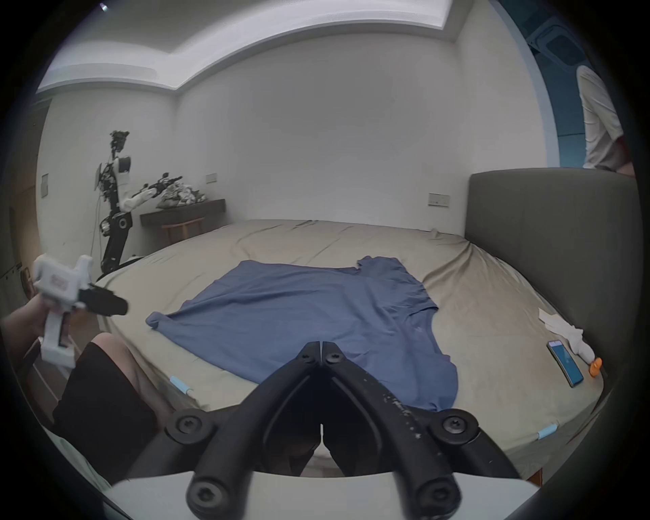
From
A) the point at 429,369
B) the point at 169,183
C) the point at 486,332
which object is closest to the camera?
the point at 429,369

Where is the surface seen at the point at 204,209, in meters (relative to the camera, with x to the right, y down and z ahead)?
(-1.125, -0.477, 1.526)

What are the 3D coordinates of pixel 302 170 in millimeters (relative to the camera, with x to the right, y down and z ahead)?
(-187, -745, 1473)

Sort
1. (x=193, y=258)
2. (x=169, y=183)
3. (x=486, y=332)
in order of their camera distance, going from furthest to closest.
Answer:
(x=169, y=183), (x=193, y=258), (x=486, y=332)

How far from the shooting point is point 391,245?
0.987m

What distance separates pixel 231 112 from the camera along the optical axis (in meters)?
1.397

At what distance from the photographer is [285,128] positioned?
1365mm

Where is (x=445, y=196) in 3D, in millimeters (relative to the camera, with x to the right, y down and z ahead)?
(926, -495, 1250)

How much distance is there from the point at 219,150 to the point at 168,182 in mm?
659

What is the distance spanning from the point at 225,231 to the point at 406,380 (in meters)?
1.458

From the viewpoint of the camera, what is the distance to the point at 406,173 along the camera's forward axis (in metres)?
1.278

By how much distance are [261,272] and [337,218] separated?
3.336 ft

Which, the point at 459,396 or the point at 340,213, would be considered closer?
the point at 459,396

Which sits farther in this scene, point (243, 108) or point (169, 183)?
point (243, 108)

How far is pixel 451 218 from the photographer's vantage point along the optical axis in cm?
129.4

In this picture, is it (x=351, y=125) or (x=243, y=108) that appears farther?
(x=243, y=108)

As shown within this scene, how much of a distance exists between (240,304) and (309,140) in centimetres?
140.8

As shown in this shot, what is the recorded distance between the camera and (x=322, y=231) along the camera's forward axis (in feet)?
4.076

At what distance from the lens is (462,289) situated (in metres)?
0.537

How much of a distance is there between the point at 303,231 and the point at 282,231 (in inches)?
5.61

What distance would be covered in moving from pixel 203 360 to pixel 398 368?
36.7cm

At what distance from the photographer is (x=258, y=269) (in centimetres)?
69.2

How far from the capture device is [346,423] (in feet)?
0.209
